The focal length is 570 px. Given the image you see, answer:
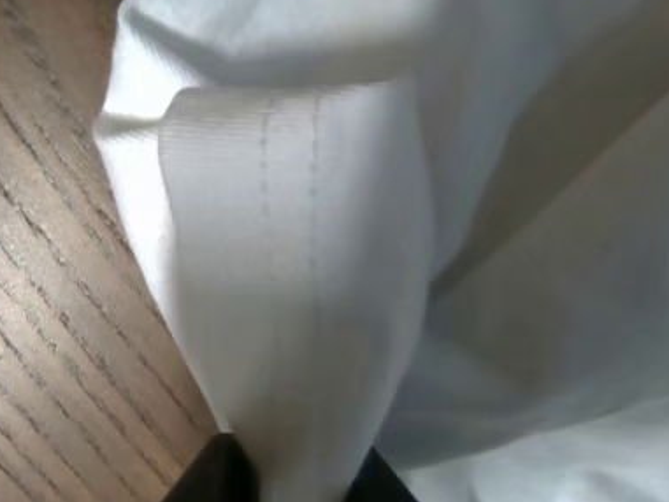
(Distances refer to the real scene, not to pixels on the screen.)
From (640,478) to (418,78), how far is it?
9.1cm

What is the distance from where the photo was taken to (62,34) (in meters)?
0.08

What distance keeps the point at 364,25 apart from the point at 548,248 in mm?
47

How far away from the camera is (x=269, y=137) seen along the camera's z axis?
7.9 centimetres

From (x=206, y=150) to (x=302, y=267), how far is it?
22mm

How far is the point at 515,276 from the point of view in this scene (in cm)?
9.8

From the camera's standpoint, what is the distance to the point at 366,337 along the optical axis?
0.08 metres

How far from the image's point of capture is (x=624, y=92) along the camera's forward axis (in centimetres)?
9.2

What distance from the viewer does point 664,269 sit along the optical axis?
9.9 centimetres

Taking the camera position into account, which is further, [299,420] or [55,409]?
[55,409]

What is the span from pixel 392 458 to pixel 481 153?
5.7cm

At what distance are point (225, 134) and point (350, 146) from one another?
0.02 metres

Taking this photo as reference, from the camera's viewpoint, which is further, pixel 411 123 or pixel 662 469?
pixel 662 469

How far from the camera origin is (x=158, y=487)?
0.11 meters

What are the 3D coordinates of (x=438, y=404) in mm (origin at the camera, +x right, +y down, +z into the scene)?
(18, 27, 101)

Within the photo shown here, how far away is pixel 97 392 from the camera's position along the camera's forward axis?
0.326 feet

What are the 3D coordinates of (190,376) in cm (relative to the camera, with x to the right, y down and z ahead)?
(-2.6, 2.3, 10.1)

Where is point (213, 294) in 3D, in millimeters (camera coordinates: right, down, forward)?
(-18, 6, 84)

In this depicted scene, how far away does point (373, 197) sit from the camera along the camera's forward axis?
83mm

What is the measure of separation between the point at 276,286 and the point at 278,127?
22mm
